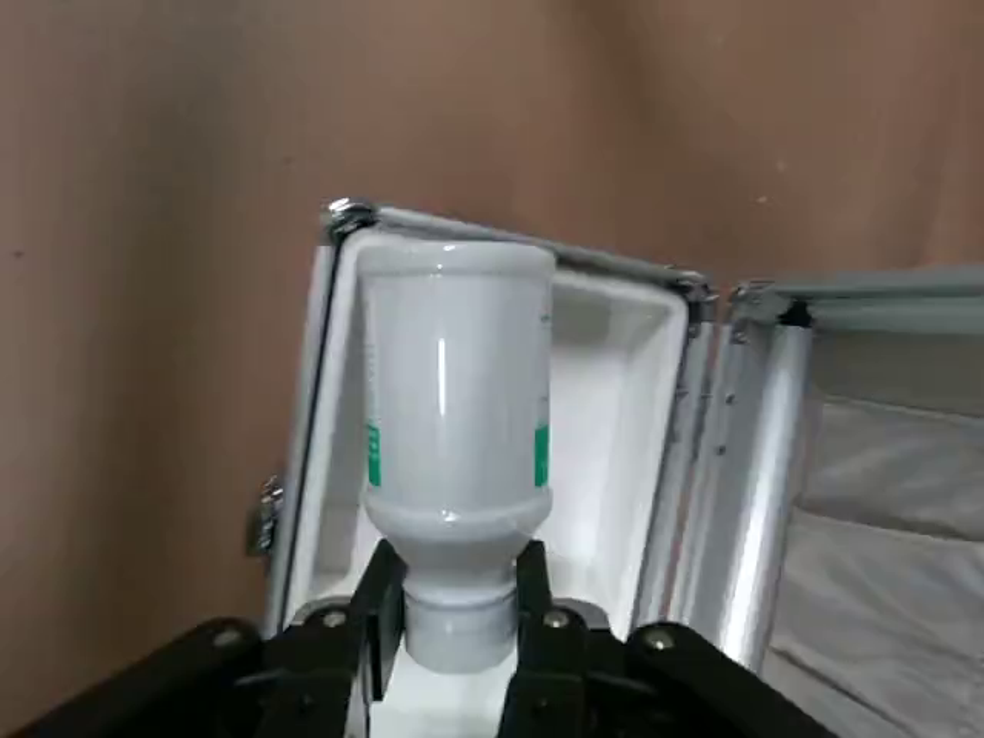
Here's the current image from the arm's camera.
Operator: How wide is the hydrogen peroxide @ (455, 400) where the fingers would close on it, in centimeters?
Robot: 4.1 cm
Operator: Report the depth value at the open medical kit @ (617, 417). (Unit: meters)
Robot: 0.281 m
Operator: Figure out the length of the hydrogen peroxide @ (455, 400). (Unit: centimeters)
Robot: 9.6 cm
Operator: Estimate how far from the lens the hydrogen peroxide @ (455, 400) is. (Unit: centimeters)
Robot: 12.4 cm
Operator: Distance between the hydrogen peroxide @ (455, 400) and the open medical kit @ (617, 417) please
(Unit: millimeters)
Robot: 171 mm
